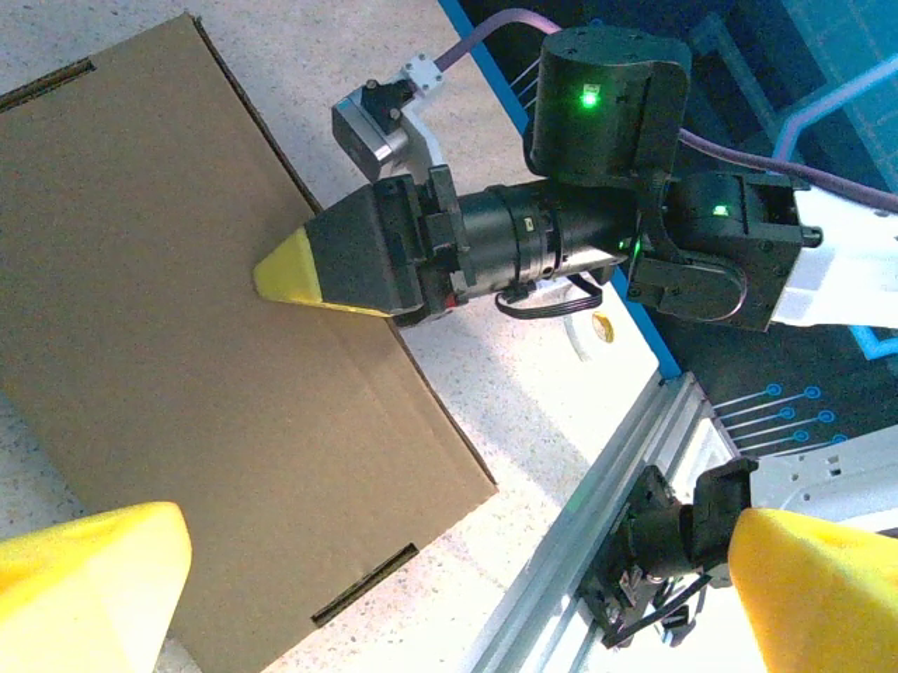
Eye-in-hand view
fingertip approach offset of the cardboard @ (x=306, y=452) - 13.8 centimeters
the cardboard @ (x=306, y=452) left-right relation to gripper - left
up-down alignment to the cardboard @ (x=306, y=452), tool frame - 9.5 centimeters down
